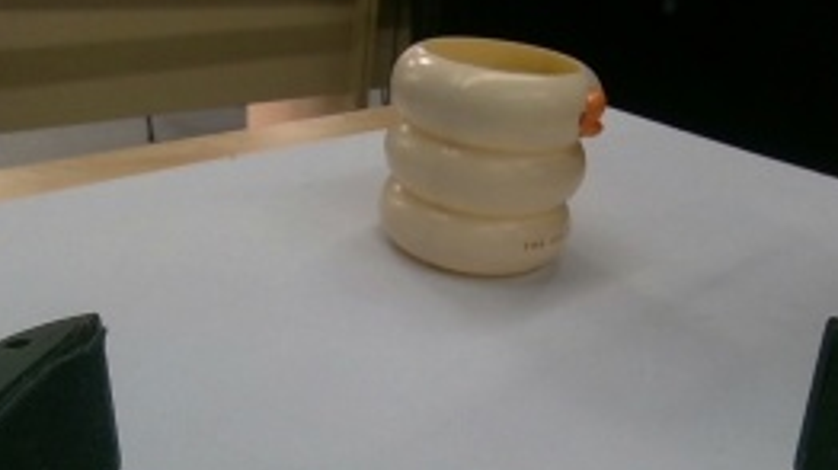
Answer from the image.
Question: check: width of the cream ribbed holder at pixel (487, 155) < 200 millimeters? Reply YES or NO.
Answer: YES

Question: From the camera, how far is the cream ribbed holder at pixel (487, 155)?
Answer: 31.7 centimeters

